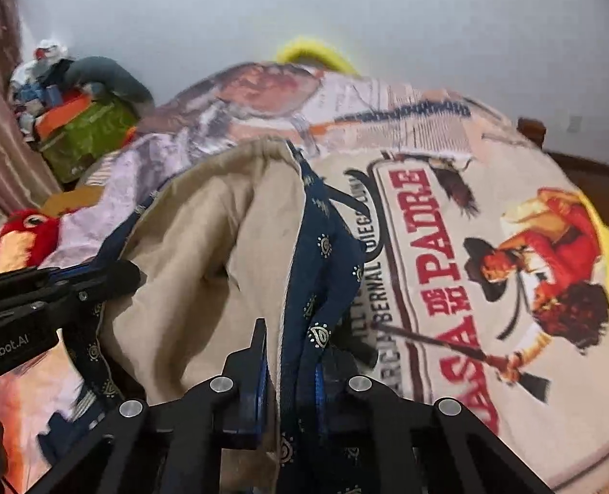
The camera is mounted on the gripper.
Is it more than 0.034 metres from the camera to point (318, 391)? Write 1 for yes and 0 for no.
1
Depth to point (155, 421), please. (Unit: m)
0.059 metres from the camera.
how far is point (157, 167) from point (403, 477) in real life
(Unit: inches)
I'd say 19.1 inches.
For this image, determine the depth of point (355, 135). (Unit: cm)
Somewhere near 37.4 centimetres.
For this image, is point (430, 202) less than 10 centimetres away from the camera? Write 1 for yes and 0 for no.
0
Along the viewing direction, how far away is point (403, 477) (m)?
Estimated at 0.044 metres.
